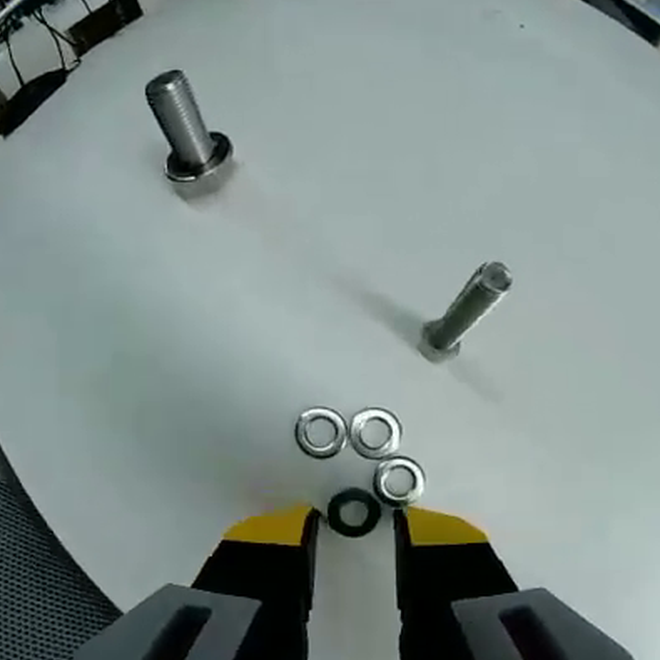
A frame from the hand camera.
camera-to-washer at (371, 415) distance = 13.2 centimetres
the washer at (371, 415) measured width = 2.0 centimetres
